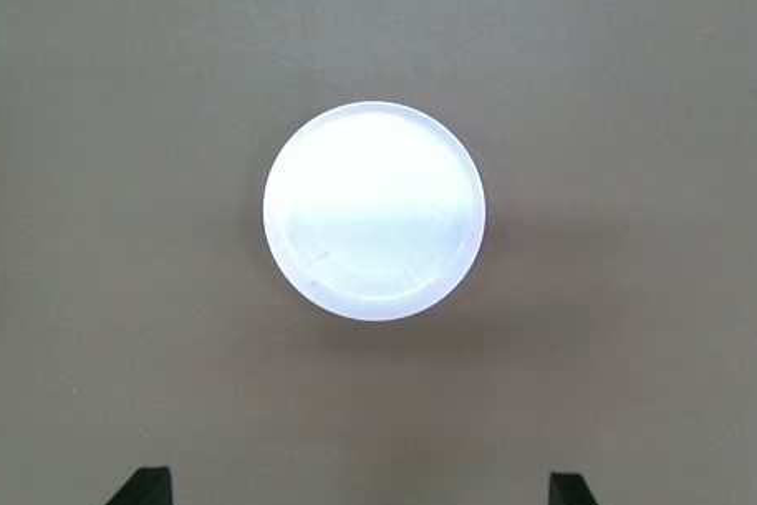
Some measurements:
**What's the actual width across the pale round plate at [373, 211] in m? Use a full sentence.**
The width of the pale round plate at [373, 211] is 0.187 m.

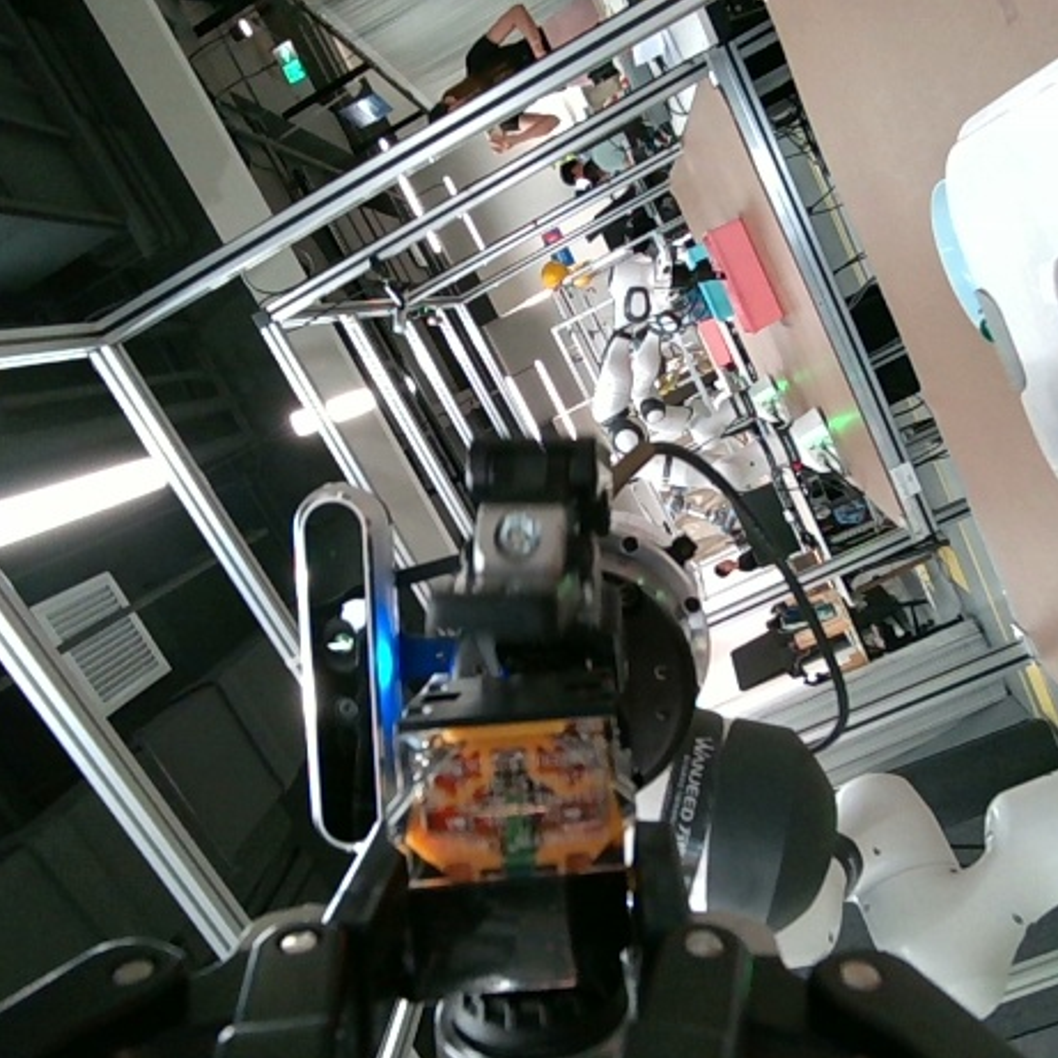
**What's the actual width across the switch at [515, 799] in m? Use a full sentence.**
The width of the switch at [515, 799] is 0.022 m.

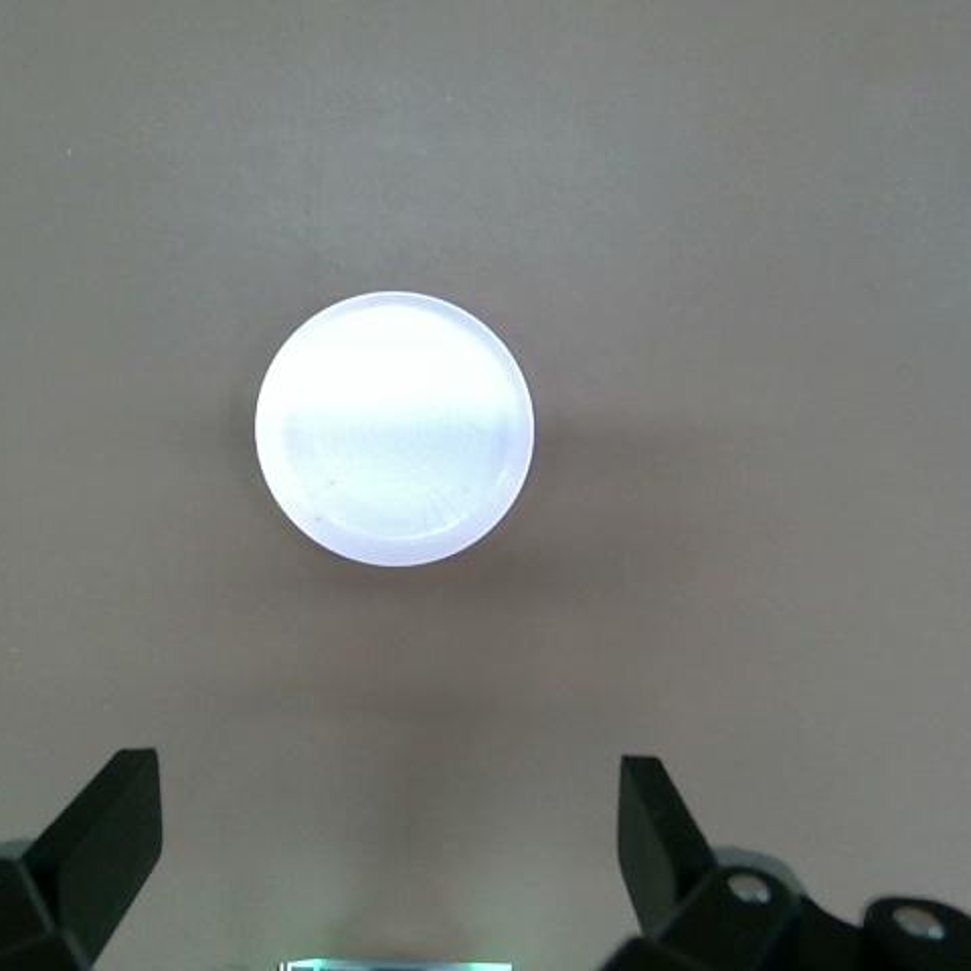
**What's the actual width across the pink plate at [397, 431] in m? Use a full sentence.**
The width of the pink plate at [397, 431] is 0.186 m.

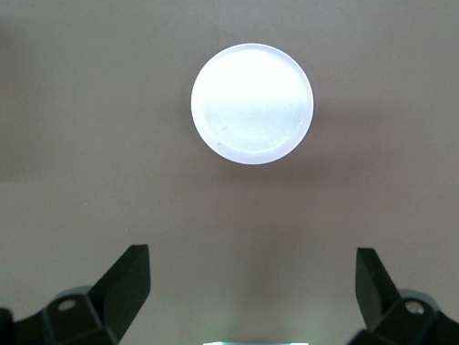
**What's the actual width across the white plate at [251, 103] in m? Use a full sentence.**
The width of the white plate at [251, 103] is 0.187 m.

